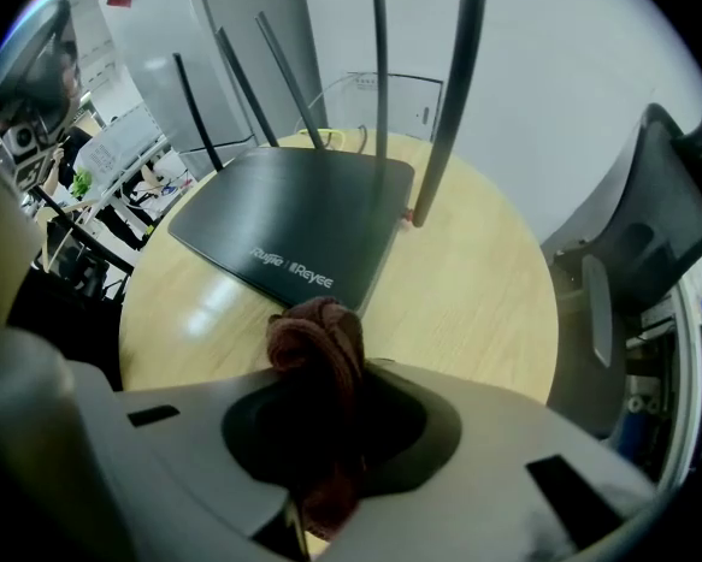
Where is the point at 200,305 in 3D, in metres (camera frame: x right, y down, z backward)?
(-0.154, 0.028, -0.154)

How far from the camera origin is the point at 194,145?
0.43 m

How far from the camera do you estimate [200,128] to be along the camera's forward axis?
14.3 cm

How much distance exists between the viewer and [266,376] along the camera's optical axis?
7.2 centimetres

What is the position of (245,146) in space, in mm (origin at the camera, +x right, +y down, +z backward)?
(-327, -412, -420)

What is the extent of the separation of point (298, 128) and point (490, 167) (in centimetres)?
71.0

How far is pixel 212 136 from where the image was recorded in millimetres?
393

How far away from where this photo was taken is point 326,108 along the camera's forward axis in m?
0.49

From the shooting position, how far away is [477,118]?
31.1cm

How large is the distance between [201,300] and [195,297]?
0.01 metres

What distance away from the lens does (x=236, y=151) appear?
1.436 ft

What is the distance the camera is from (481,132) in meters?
0.34
